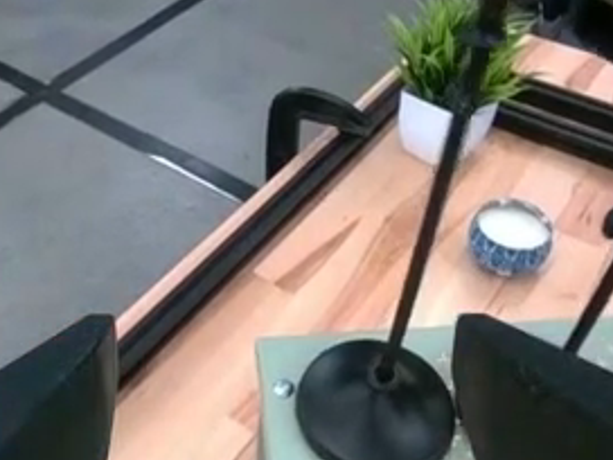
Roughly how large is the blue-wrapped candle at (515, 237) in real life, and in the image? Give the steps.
Real span ≈ 6.5 cm
Edge pixels: (469, 237), (553, 237)
Span in the image = 553 − 469 = 84 px
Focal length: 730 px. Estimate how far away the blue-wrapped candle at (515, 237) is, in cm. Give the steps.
Distance = focal length × real span / span in the image = 730 × 6.5 / 84 = 56.5 cm
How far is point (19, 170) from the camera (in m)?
2.122
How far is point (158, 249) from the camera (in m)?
1.869
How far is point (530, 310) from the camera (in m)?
0.581
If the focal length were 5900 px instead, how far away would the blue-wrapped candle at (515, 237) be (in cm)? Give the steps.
Distance = focal length × real span / span in the image = 5900 × 6.5 / 84 = 456.5 cm
